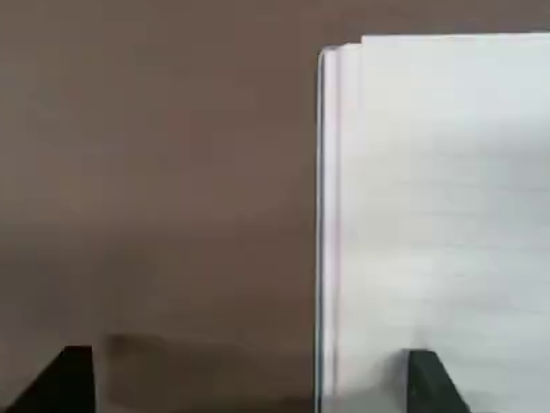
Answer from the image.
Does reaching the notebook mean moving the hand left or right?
Right
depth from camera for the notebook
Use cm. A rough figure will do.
14 centimeters
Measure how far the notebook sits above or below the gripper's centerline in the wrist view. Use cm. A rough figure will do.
Up 5 centimeters
